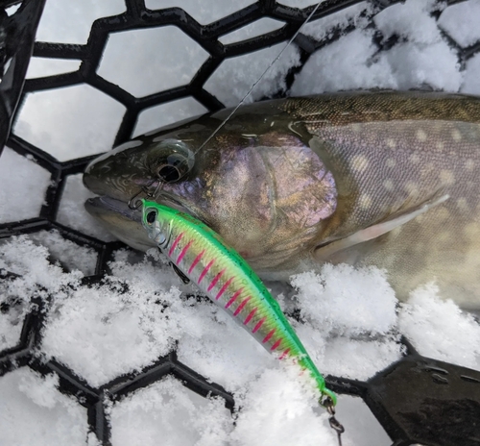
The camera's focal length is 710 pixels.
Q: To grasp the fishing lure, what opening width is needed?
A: 1.3 centimetres
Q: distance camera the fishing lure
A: 18.6 centimetres
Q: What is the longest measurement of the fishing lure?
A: 7.3 centimetres
